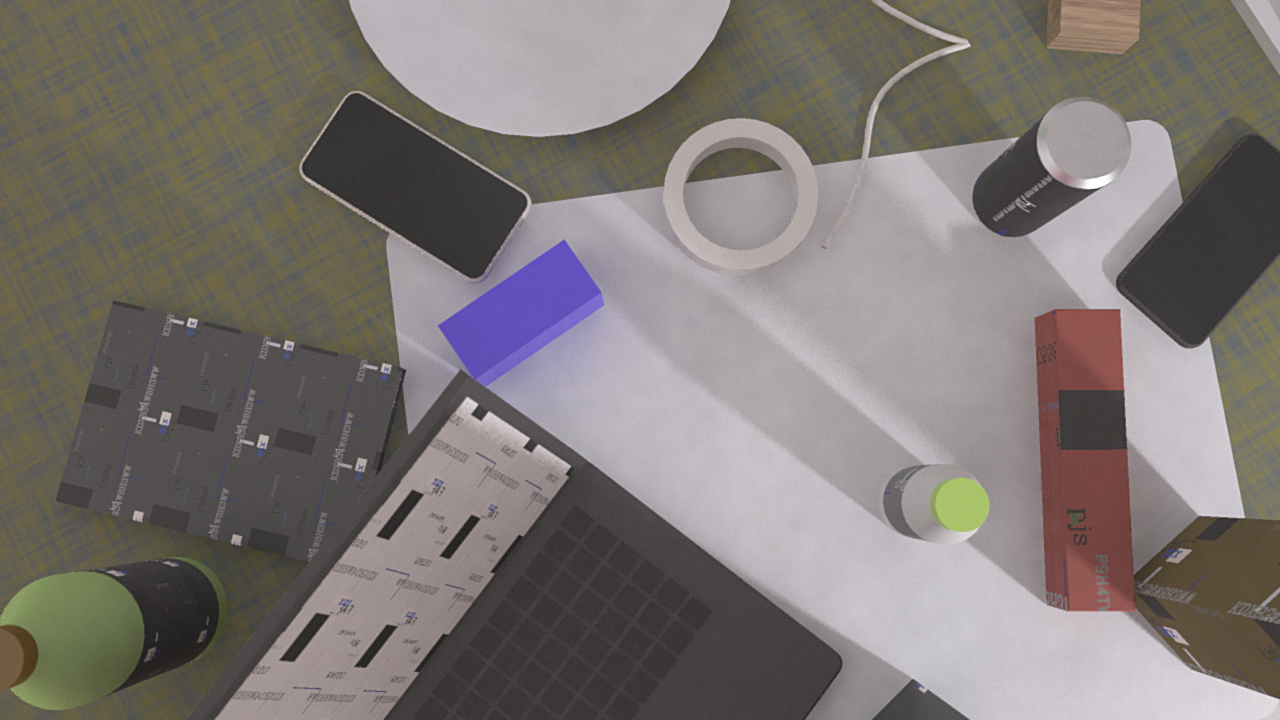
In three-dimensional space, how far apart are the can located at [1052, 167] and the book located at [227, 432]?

about 53.3 cm

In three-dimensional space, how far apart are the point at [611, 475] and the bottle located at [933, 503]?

about 21.4 cm

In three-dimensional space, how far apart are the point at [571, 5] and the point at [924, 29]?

about 24.2 cm

